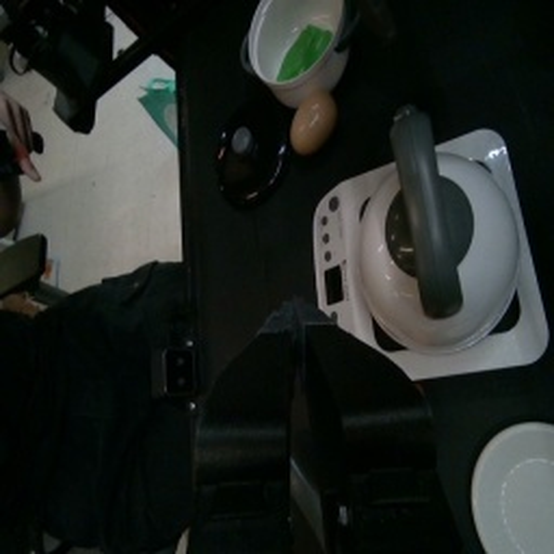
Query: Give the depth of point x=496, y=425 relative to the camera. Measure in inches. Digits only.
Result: 10.9
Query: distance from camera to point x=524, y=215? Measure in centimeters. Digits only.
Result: 29.7
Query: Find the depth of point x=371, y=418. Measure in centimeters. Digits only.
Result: 7.2
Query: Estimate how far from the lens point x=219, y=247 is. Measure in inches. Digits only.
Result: 17.7
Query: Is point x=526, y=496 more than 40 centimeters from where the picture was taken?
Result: no
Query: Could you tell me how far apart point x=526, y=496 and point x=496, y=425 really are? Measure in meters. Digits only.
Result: 0.041
